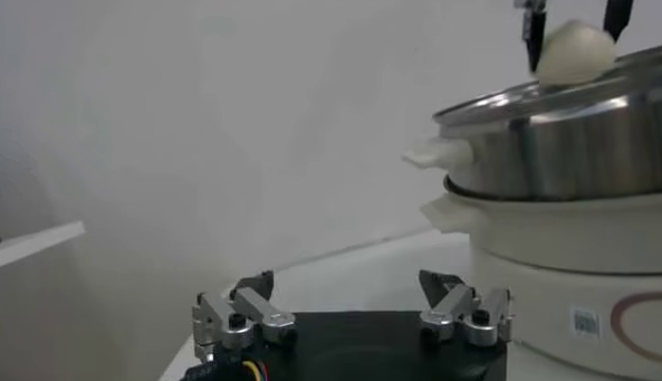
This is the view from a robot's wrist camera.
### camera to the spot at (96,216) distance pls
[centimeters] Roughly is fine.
about 71 centimeters

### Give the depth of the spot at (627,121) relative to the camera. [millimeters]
about 218 millimeters

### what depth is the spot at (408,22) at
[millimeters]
about 628 millimeters

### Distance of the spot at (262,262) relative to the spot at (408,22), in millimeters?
about 515 millimeters

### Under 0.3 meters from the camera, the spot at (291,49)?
no

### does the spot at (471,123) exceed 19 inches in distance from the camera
no

